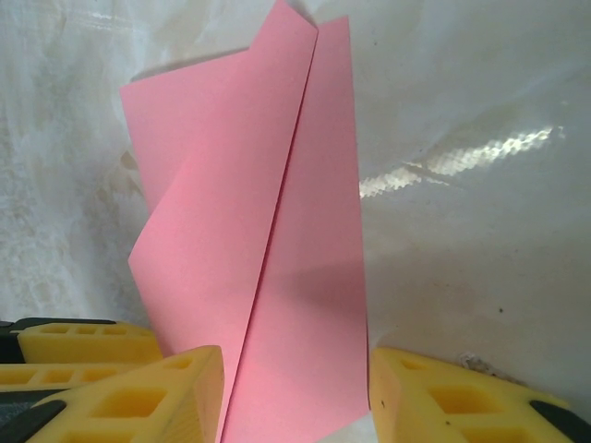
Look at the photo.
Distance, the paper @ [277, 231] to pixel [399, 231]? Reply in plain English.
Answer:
About 1.4 in apart.
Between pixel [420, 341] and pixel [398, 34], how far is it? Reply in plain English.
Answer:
The distance is about 2.5 in.
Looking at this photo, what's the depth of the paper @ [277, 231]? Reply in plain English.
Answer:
The camera is 4.0 in from the paper @ [277, 231].
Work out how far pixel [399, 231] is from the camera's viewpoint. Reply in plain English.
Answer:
Approximately 3.1 in.
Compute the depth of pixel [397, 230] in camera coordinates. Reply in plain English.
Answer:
It's roughly 3.1 in from the lens.
